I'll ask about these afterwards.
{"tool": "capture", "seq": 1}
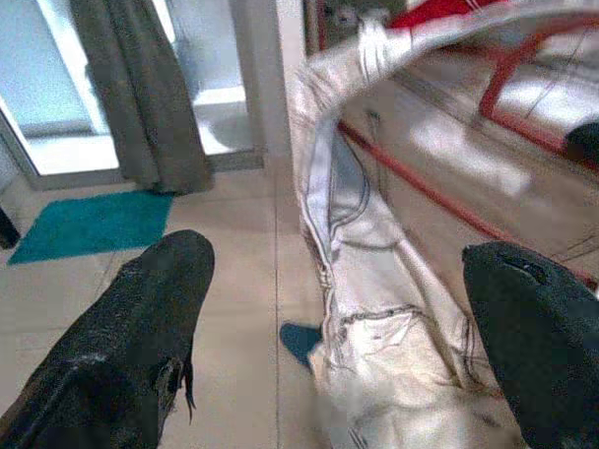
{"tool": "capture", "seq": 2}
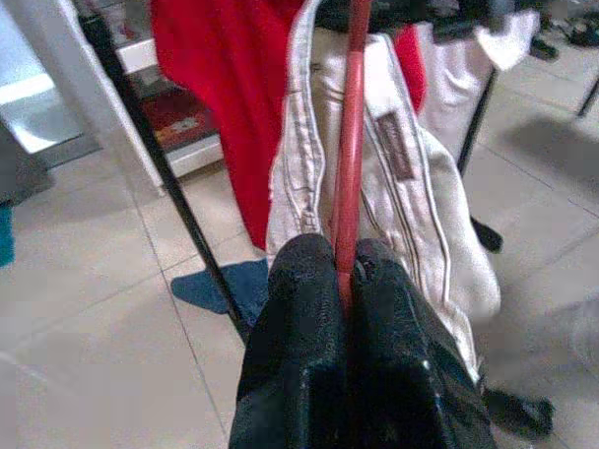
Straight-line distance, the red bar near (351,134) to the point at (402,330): 0.050 m.
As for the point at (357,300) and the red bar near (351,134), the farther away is the red bar near (351,134).
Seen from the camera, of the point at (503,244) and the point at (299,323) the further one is the point at (503,244).
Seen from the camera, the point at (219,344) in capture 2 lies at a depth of 0.962 m.
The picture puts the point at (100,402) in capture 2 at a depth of 0.911 m.
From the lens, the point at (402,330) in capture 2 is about 0.062 m away.
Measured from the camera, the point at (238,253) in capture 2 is 1.131 m away.
